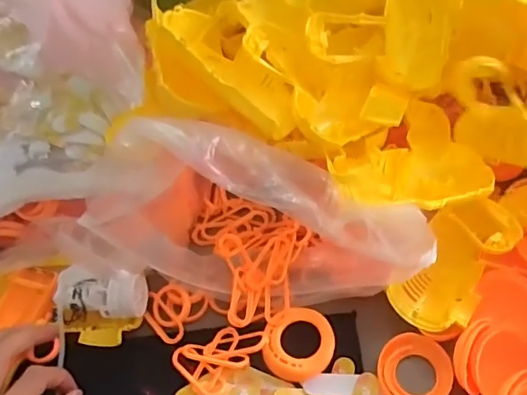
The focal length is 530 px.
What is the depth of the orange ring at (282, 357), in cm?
41.2
